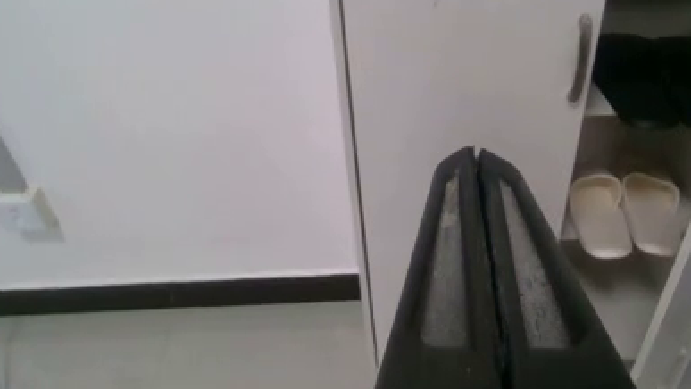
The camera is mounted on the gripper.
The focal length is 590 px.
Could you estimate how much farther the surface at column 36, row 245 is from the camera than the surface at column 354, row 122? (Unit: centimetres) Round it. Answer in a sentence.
Depth-wise, the surface at column 36, row 245 exceeds the surface at column 354, row 122 by 52cm.
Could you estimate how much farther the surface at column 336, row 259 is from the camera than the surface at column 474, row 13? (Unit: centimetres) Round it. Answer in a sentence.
Depth-wise, the surface at column 336, row 259 exceeds the surface at column 474, row 13 by 59cm.
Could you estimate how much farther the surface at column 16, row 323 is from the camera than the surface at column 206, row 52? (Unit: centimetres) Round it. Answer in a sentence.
Depth-wise, the surface at column 16, row 323 exceeds the surface at column 206, row 52 by 36cm.
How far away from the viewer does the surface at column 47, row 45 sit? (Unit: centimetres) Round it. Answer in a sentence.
The z-distance from the camera to the surface at column 47, row 45 is 85cm.
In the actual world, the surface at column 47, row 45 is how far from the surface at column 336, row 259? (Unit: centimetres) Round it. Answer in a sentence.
The vector from the surface at column 47, row 45 to the surface at column 336, row 259 has a length of 56cm.
